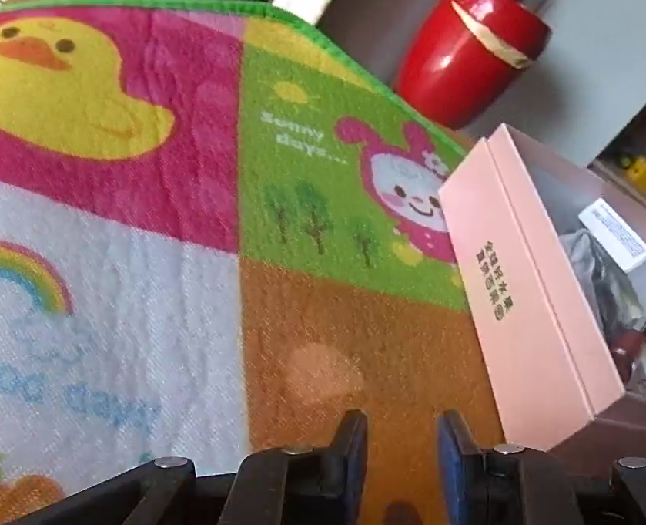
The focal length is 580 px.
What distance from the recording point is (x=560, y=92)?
154.9 centimetres

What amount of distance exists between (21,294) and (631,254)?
0.344 metres

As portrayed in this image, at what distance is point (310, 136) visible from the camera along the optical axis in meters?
0.345

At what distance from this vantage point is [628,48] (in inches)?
55.52

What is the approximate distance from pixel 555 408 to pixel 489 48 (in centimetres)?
103.0

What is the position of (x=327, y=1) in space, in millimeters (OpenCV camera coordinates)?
(-3, -533, 1101)

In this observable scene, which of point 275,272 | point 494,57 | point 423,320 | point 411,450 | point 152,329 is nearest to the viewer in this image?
point 152,329

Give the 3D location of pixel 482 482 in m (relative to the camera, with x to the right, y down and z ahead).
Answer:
(0.030, 0.043, 0.103)

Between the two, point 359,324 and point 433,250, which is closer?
point 359,324

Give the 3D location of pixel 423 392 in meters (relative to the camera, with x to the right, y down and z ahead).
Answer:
(0.044, 0.058, 0.250)

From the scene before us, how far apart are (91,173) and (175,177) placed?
0.043m

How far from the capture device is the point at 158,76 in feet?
1.018

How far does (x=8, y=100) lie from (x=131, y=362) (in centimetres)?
14.5

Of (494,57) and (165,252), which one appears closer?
(165,252)

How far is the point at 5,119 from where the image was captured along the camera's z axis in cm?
22.7

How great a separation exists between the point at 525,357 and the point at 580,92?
5.057ft

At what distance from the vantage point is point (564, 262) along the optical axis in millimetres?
253

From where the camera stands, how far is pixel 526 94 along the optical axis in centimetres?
158.1

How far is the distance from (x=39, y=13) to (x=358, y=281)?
0.810ft

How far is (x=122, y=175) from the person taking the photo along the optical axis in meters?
0.247

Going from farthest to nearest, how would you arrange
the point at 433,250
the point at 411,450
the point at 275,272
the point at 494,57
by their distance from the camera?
the point at 494,57 → the point at 433,250 → the point at 275,272 → the point at 411,450

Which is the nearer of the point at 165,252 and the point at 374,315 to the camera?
the point at 165,252

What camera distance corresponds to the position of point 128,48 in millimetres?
312
